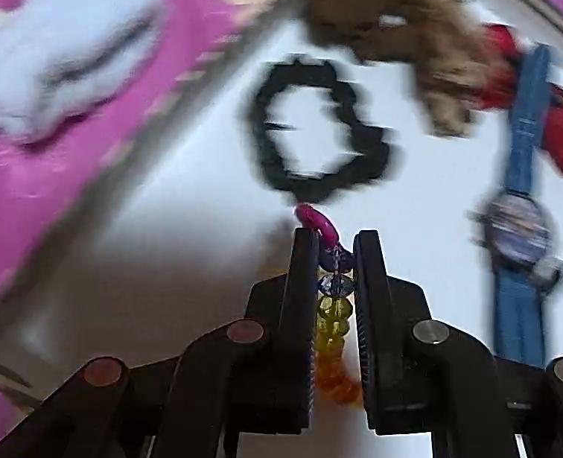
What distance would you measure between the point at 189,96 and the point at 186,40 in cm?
5.4

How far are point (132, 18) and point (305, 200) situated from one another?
3.68 inches

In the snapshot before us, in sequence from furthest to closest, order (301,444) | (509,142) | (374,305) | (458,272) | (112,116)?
1. (509,142)
2. (458,272)
3. (112,116)
4. (301,444)
5. (374,305)

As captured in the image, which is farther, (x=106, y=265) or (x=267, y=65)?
(x=267, y=65)

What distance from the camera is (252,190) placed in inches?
6.65

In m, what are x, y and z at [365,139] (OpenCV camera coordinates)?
(0.034, -0.036, 0.183)

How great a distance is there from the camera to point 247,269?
15.8cm

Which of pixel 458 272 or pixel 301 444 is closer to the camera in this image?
pixel 301 444

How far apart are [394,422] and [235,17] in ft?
0.613

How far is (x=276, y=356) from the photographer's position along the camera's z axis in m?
0.081

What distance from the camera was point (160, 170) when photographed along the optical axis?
0.160 meters

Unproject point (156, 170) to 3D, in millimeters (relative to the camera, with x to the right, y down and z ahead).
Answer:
(-45, -20, 159)

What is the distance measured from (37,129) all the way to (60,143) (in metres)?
0.019

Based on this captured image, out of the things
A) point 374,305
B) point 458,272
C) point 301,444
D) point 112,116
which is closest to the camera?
point 374,305

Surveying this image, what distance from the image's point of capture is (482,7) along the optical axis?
0.262 m

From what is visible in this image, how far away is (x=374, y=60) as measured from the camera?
211 mm

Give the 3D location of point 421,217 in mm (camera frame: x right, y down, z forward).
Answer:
(59, -4, 188)

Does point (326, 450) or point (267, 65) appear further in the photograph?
point (267, 65)

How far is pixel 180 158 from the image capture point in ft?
0.538

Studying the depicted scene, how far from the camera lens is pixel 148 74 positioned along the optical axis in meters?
0.174

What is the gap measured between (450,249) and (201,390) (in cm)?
14.5

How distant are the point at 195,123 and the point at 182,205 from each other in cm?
3.3

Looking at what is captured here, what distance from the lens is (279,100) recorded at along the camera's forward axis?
18.5 cm
